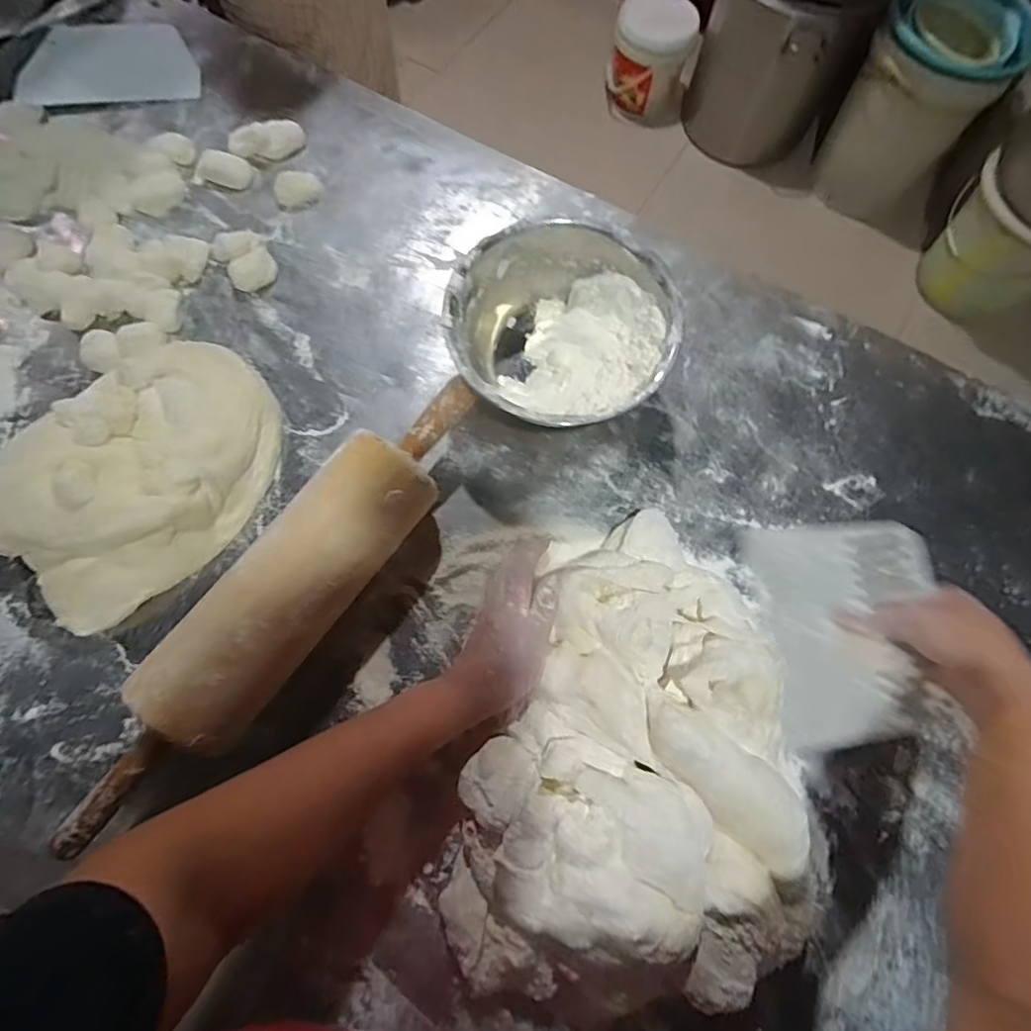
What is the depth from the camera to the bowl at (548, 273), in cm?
49.8
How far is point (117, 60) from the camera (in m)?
0.56
